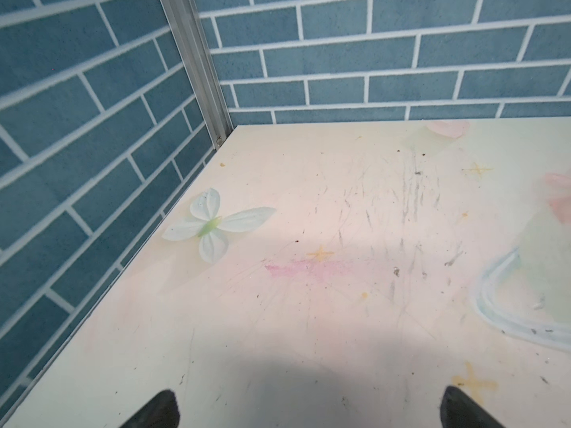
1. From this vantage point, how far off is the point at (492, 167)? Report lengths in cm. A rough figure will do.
28
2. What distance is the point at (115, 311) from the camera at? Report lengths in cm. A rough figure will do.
23
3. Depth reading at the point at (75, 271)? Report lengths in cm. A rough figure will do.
29
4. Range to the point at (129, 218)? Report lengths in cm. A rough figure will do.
35
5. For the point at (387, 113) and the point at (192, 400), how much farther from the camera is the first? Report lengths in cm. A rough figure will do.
26
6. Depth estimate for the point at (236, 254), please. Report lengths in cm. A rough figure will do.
26
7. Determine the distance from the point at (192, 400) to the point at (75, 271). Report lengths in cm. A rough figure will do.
20
